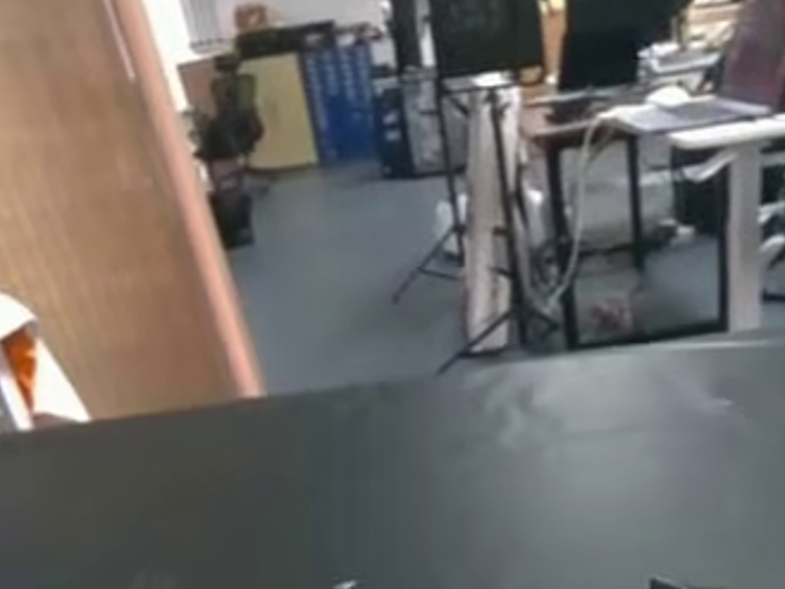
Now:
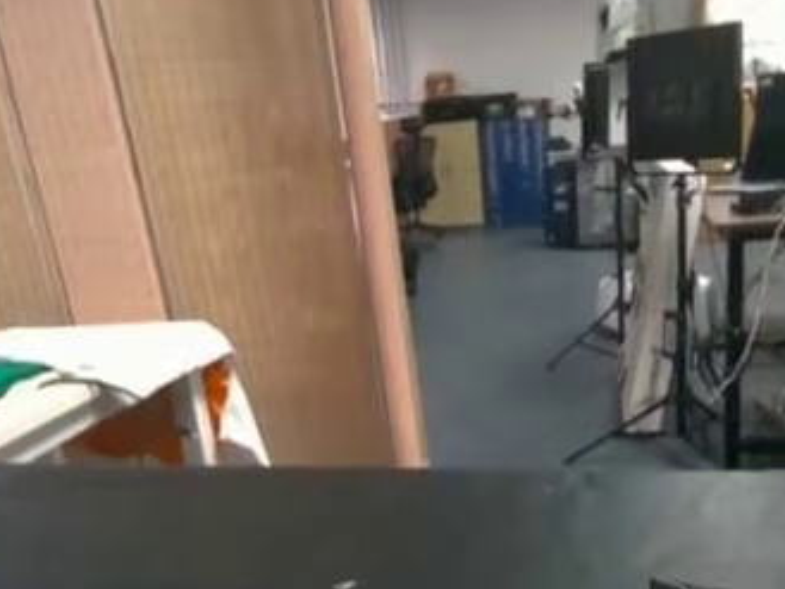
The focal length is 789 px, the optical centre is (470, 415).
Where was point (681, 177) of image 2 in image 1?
[492, 91]
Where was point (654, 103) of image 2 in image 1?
[456, 17]
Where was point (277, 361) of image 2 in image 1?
[97, 324]
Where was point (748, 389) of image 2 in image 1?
[583, 295]
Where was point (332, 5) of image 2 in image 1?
out of view
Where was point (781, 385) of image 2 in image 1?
[616, 288]
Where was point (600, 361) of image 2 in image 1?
[443, 286]
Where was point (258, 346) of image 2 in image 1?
[72, 311]
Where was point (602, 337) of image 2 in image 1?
[443, 262]
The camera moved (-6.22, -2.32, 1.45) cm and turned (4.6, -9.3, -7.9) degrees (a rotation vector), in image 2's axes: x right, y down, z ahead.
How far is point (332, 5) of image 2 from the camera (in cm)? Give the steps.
Match in image 1: out of view, so can't triangulate
Depth ≈ 169.7 cm
